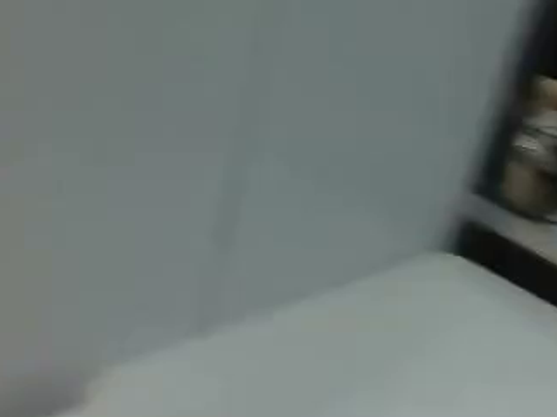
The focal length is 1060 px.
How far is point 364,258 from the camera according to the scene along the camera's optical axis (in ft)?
3.53

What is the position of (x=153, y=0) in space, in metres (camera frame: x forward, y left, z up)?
(0.695, 0.082, 0.136)

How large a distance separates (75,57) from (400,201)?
1.574ft

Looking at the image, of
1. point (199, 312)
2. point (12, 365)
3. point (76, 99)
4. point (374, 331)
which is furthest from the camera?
point (374, 331)

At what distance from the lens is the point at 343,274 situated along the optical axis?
1061 mm

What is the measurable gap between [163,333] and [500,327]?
0.38 metres

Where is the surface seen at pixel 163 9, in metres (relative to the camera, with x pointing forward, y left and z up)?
(0.707, 0.077, 0.133)

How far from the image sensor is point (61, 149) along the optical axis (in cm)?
70.1

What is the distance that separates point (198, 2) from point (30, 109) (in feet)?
0.47

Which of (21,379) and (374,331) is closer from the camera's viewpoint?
(21,379)

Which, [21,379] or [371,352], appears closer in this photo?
[21,379]

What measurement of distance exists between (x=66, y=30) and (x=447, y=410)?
1.589 feet

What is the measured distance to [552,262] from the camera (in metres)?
1.20

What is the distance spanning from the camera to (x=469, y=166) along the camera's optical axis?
1140mm

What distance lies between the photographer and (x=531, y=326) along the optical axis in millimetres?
1098

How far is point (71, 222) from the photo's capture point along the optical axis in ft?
2.43

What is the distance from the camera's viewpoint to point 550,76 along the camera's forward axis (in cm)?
121.5

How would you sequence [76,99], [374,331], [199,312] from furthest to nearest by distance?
[374,331], [199,312], [76,99]

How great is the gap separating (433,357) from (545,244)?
27.8cm

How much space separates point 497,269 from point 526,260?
1.64 inches

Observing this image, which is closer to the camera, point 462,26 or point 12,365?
point 12,365

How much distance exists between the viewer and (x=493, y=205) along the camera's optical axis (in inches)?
49.36

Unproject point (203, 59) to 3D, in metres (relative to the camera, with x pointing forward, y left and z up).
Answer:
(0.758, 0.054, 0.107)
